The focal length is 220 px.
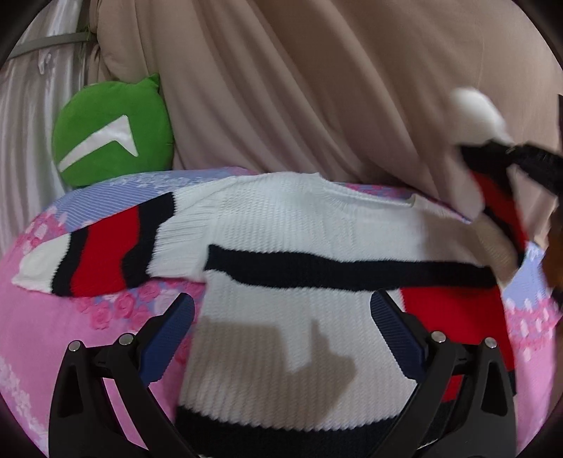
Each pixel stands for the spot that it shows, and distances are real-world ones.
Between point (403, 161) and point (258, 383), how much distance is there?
0.42 m

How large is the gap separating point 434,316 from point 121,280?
0.35 m

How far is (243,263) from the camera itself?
212mm

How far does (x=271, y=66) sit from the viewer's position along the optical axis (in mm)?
297

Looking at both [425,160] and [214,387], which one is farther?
[425,160]

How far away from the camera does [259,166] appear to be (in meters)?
0.45

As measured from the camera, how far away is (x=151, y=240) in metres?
0.21

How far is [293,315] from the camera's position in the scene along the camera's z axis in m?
0.19

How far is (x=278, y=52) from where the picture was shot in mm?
273

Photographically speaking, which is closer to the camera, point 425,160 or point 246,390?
point 246,390

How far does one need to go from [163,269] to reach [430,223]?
0.37m

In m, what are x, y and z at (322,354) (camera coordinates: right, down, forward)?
(0.036, 0.108, 0.164)

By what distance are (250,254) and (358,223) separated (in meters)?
0.14

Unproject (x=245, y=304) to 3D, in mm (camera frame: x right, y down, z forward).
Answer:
(-32, 69, 192)

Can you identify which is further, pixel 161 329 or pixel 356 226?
pixel 356 226

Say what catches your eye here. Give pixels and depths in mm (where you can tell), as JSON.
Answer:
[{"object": "round green cushion", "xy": [109, 134], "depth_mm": 316}, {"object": "beige curtain", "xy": [317, 88], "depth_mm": 314}, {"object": "pink floral bed cover", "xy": [42, 335]}, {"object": "white knit sweater", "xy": [299, 247], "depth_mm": 228}]

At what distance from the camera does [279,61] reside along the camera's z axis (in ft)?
0.94

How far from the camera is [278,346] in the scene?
168 millimetres
